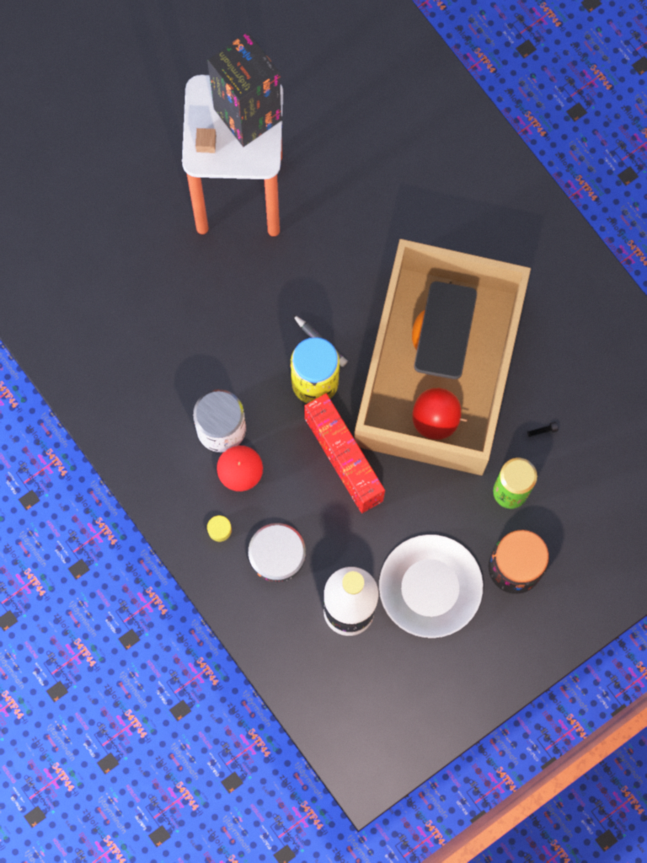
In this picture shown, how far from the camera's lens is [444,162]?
336.1cm

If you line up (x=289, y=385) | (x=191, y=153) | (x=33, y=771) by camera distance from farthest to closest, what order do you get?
(x=33, y=771) → (x=289, y=385) → (x=191, y=153)

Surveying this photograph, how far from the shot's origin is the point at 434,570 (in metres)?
3.22

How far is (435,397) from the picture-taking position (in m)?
3.20

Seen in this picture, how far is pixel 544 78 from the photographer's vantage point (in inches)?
159.83

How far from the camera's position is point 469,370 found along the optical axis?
328.8 centimetres

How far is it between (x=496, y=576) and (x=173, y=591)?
0.87 m

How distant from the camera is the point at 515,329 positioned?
125.23 inches

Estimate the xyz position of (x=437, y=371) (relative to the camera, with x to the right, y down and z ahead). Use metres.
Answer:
(0.170, -0.090, 3.182)

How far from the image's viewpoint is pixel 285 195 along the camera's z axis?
334.8 centimetres

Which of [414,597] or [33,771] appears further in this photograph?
[33,771]

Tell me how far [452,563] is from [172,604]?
78.9 cm

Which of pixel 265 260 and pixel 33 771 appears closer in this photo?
pixel 265 260

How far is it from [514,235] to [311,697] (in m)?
0.78

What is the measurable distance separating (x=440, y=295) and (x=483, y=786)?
1007 mm

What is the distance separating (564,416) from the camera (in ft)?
10.75

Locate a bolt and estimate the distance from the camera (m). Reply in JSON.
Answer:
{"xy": [543, 430], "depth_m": 3.260}

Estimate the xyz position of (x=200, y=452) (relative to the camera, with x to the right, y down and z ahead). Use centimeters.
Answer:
(-18.7, 3.1, 326.2)
